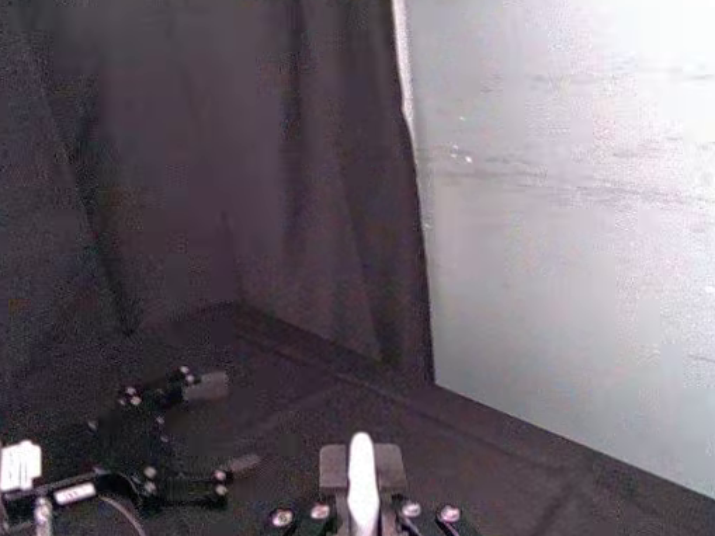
| the surface at column 190, row 336 range from camera | 30.7 inches. |
| the surface at column 333, row 31 range from camera | 31.6 inches. |
| the surface at column 176, row 222 range from camera | 31.5 inches. |
| the surface at column 457, row 305 range from camera | 37.1 inches. |
| the surface at column 124, row 90 range from camera | 27.9 inches. |
| the surface at column 372, row 62 range from camera | 32.4 inches. |
